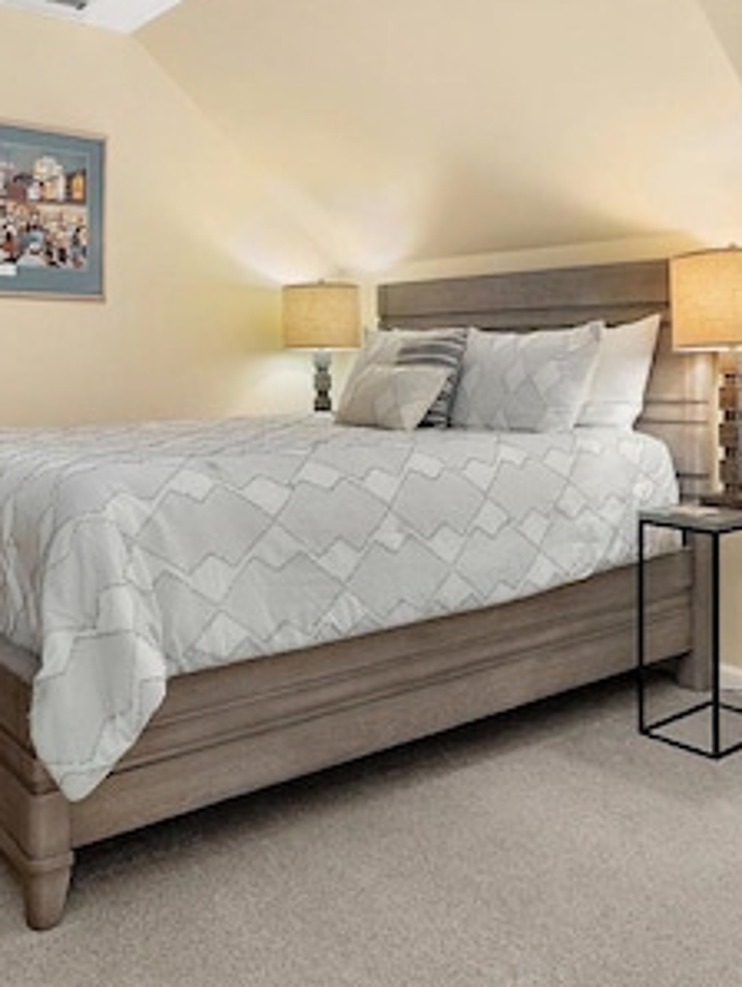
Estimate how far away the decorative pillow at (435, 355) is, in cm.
373.6
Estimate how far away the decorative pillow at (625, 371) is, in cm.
360.9
